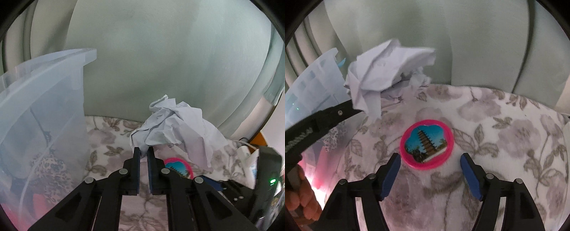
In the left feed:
The camera is separated from the paper located at (175, 124) by 10 centimetres.
The distance between the camera and pixel (214, 74) comes out to 15 centimetres.
Pixel (188, 102) lies at roughly 21 centimetres from the camera.
From where the picture was taken, pixel (118, 38) is about 13 centimetres away.
Given pixel (129, 171) and pixel (129, 49), the farther one from the lens is pixel (129, 49).
In camera coordinates, pixel (153, 72) has a depth of 17 centimetres.
The distance between the lens and pixel (187, 95) is 20 centimetres.
